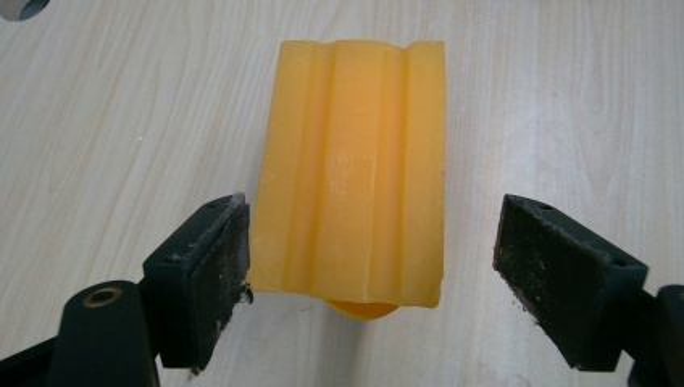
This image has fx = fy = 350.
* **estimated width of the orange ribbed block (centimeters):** 6.8
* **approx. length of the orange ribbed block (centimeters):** 11.4
